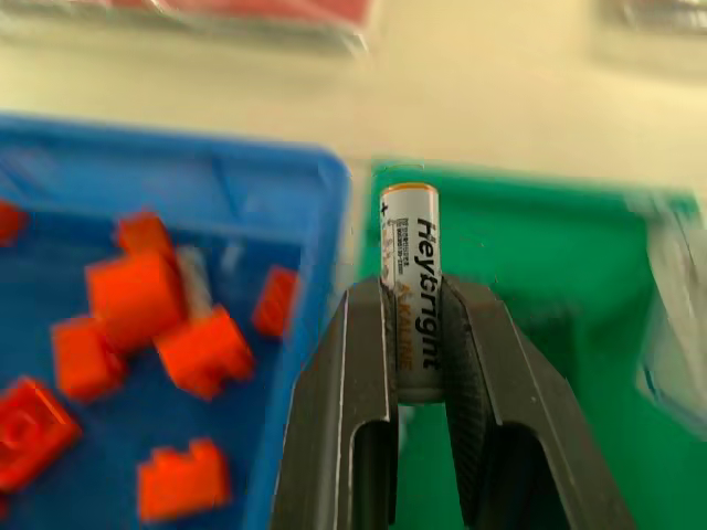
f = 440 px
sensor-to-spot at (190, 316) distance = 19.8 centimeters
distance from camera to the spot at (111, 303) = 18.3 centimeters
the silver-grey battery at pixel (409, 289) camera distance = 9.1 centimeters
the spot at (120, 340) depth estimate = 18.7 centimeters
